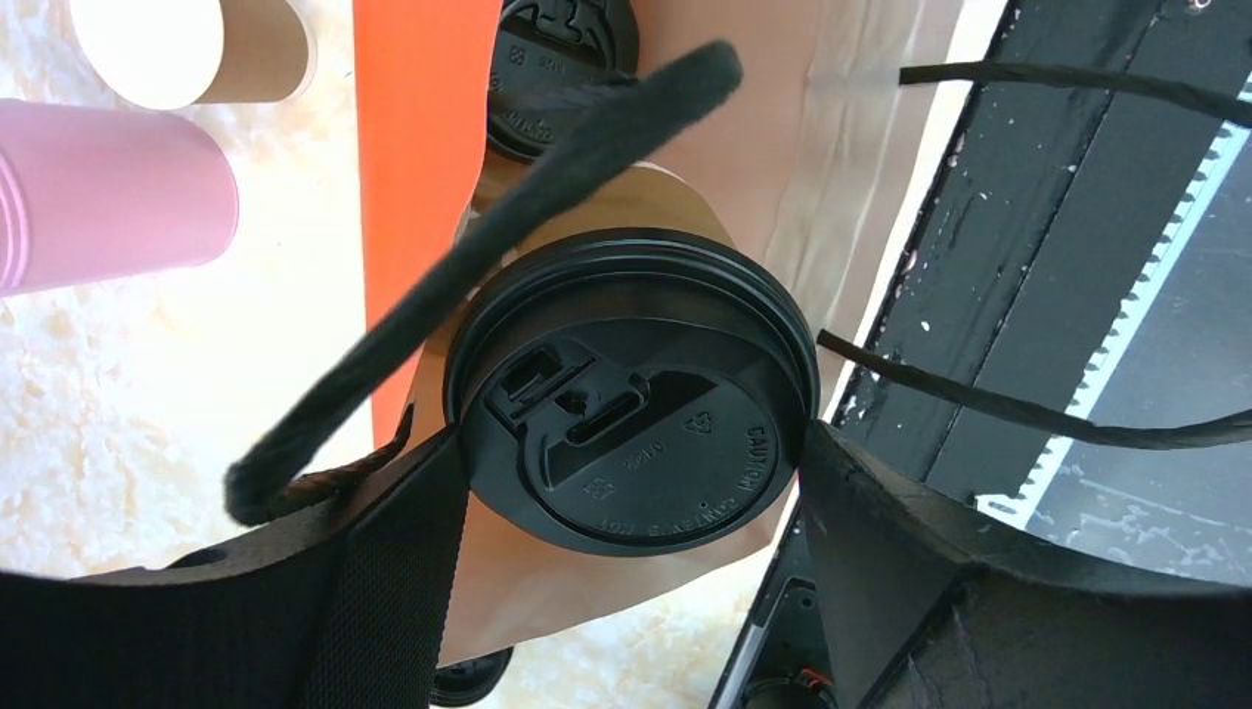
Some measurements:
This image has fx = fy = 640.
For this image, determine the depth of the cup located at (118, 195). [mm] 366 millimetres
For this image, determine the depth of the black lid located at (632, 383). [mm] 131 millimetres
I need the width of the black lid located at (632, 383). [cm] 8.1 centimetres
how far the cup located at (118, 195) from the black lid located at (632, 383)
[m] 0.394 metres
